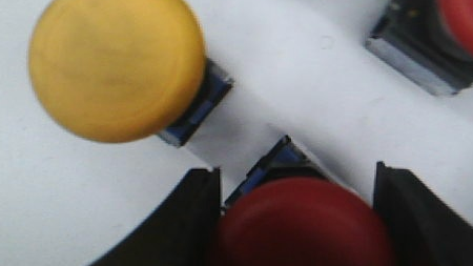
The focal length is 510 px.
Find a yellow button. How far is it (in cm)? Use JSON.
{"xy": [118, 55], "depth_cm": 11.3}
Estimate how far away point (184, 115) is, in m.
0.15
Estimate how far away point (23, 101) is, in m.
0.18
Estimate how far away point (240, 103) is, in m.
0.19
